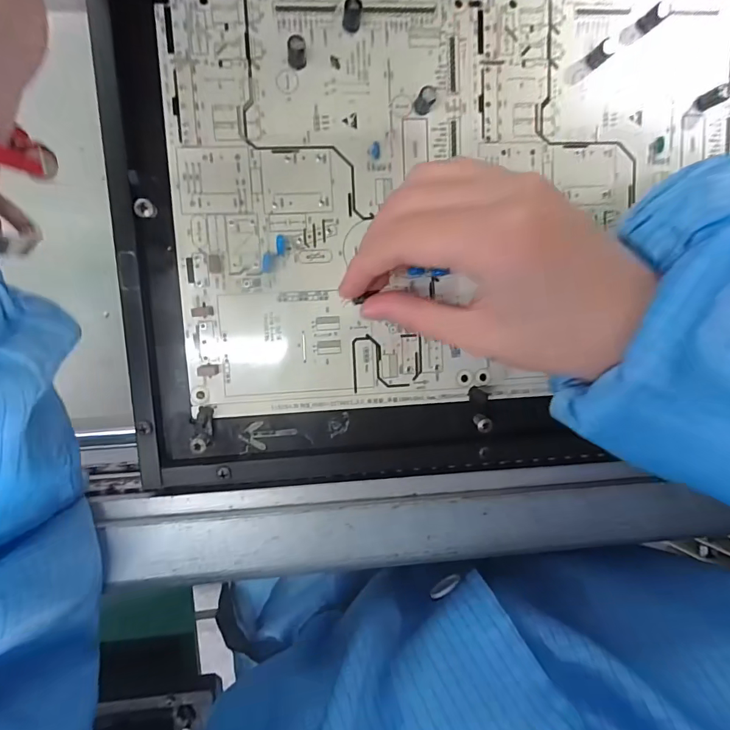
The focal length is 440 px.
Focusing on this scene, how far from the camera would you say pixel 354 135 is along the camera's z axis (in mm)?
205

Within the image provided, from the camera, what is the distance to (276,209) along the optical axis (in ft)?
0.670

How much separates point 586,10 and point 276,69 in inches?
5.98

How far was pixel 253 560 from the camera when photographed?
0.211 metres

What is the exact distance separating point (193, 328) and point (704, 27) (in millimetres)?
293

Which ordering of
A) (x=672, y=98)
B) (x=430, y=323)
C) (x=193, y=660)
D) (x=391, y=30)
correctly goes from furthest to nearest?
(x=193, y=660), (x=672, y=98), (x=391, y=30), (x=430, y=323)

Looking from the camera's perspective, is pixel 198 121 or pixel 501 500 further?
pixel 501 500

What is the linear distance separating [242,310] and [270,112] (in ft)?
0.303

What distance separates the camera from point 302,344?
21.4 cm

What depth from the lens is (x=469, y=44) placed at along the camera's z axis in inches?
8.18

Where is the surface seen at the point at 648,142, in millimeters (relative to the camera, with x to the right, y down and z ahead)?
(142, -112, 224)

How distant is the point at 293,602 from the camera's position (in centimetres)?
34.6

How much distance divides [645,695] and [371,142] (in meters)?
0.250

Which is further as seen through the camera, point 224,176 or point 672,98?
point 672,98

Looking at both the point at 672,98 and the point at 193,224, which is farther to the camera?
the point at 672,98

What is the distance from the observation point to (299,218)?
0.677 ft

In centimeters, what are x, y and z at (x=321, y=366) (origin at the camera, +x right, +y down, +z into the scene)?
(-2.2, 0.1, 21.6)

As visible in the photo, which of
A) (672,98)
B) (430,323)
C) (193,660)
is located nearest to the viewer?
(430,323)

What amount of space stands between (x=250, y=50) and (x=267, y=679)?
1.055 ft

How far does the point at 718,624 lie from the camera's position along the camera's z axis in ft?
0.664

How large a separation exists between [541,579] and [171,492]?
0.198 m

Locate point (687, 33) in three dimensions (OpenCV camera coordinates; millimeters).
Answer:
(160, -164, 222)

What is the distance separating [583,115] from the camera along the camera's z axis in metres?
0.219
